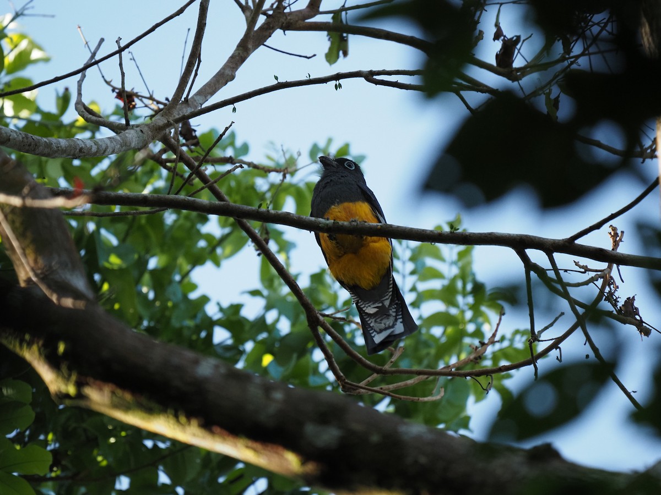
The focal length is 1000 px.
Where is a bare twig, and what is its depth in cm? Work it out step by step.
Pixel: (123, 85)
Edge pixels: (118, 37), (126, 126)
Size in pixels = √((126 - 118)² + (126 - 37)²) = 89 px
True size ≈ 11.0 cm
Distance from the camera = focal length · true size / size in pixels = 1000 · 11.0 / 89 = 123.6 cm
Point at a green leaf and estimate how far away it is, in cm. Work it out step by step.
Pixel: (550, 401)
Edge pixels: (489, 436), (611, 366)
Size in pixels = √((611 - 489)² + (436 - 366)²) = 141 px
True size ≈ 9.6 cm
Distance from the camera = focal length · true size / size in pixels = 1000 · 9.6 / 141 = 68.1 cm
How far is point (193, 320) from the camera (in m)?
1.595
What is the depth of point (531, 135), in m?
0.693
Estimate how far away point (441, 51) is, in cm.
69.0
